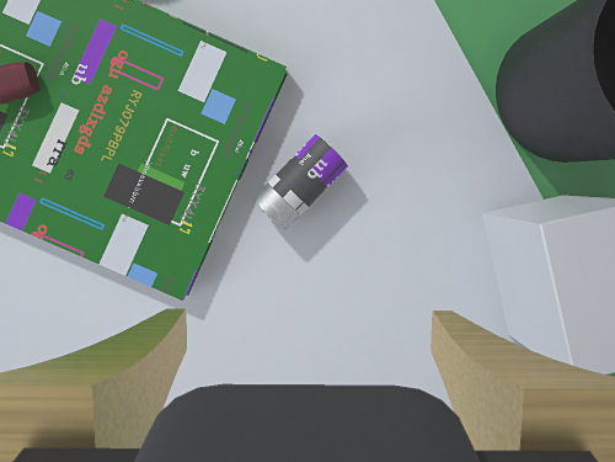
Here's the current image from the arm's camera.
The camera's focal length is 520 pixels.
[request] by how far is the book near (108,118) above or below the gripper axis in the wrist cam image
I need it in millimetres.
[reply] up: 58
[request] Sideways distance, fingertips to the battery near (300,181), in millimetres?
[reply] left: 5
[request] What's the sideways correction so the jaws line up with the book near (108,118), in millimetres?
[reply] left: 111
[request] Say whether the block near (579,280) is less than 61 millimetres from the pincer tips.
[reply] No.
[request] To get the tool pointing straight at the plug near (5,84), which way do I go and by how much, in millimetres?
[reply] left: 160, up: 77
